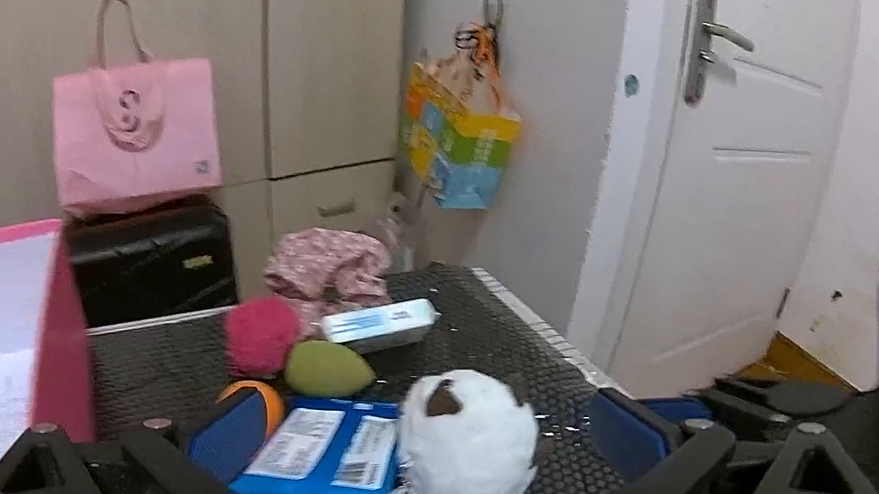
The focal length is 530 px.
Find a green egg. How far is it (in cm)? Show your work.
Location: (326, 367)
Edge pixels: (287, 361), (373, 382)
Span in pixels = √((373 − 287)² + (382 − 361)²) = 89 px
Actual span ≈ 5.9 cm
Distance = focal length × actual span ÷ span in pixels = 530 × 5.9 ÷ 89 = 35.1 cm
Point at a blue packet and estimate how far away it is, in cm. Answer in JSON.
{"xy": [312, 462], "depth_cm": 25.3}
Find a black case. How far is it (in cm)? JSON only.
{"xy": [151, 259], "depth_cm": 84.8}
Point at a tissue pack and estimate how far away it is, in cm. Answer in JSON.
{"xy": [353, 485], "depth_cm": 23.2}
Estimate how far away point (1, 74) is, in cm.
70.6
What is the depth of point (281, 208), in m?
1.225
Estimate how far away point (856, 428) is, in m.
0.149
